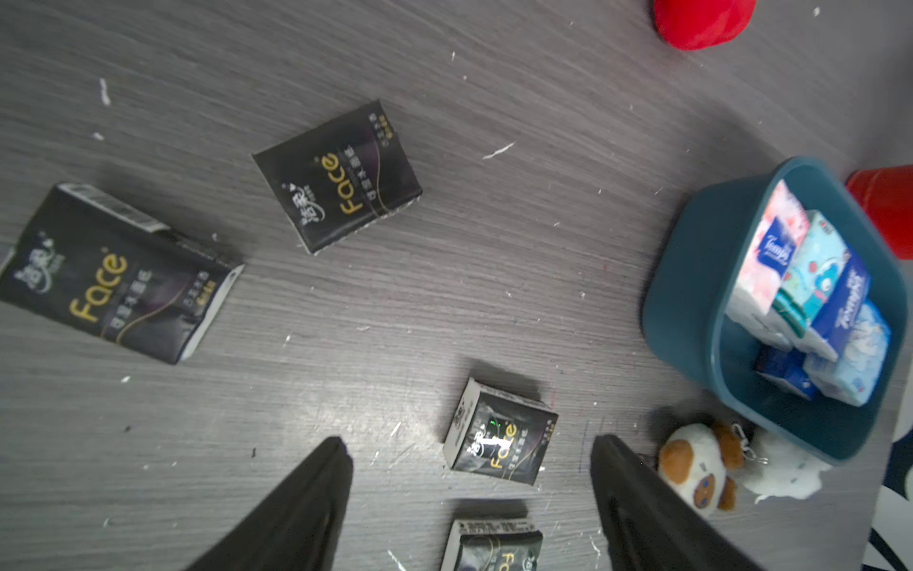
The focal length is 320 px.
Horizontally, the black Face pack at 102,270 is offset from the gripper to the left.
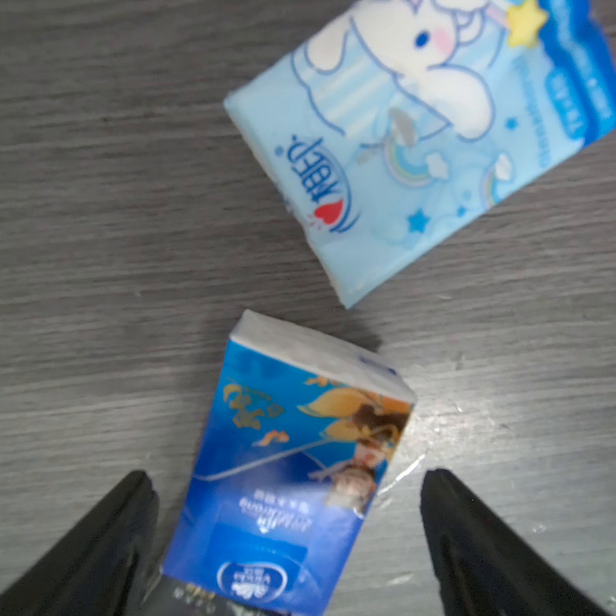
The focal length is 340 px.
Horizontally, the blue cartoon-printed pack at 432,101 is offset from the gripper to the right.
